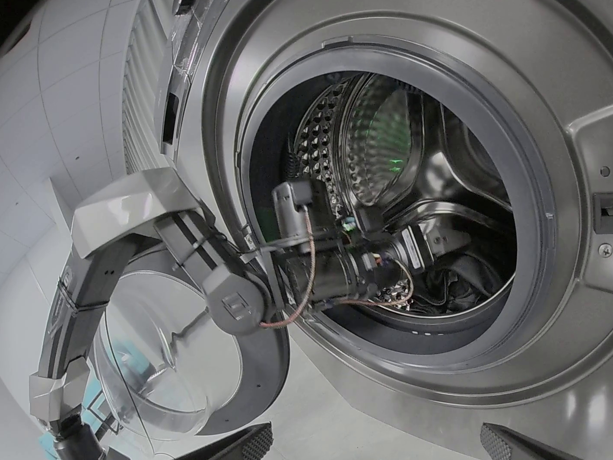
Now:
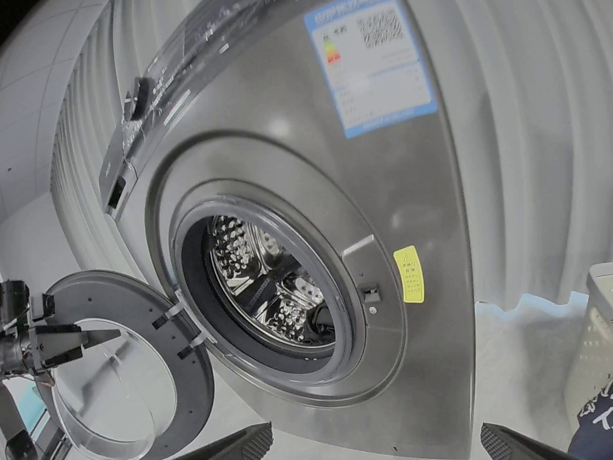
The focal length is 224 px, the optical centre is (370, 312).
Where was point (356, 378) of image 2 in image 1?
[509, 370]
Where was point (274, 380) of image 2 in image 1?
[369, 358]
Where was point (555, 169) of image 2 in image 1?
out of view
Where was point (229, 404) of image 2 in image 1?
[304, 373]
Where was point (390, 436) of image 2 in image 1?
hidden
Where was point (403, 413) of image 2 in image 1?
[554, 425]
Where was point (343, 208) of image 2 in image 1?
[582, 39]
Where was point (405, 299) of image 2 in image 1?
out of view
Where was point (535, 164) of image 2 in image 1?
out of view
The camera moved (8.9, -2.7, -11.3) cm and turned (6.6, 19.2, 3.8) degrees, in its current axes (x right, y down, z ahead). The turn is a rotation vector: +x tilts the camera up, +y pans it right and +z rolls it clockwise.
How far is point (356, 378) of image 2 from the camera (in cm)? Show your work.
Same point in image 1: (509, 370)
Lens distortion: too large to triangulate
Estimated depth ≈ 32.6 cm
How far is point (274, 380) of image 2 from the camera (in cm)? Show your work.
Same point in image 1: (369, 358)
Lens distortion: too large to triangulate
Estimated depth ≈ 41.8 cm
